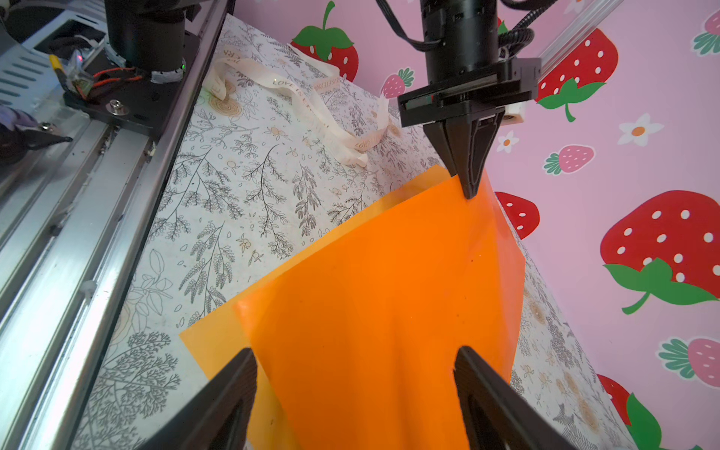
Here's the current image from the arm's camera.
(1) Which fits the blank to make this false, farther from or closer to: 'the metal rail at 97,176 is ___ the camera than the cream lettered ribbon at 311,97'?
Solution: Farther from
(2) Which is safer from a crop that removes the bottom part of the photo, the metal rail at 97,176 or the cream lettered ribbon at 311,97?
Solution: The cream lettered ribbon
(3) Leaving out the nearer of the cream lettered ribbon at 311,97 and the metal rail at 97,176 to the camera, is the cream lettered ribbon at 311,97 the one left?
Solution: Yes
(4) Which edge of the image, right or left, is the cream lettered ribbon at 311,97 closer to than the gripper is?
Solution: Left
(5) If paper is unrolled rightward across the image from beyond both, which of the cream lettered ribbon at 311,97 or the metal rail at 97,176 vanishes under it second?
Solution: The cream lettered ribbon
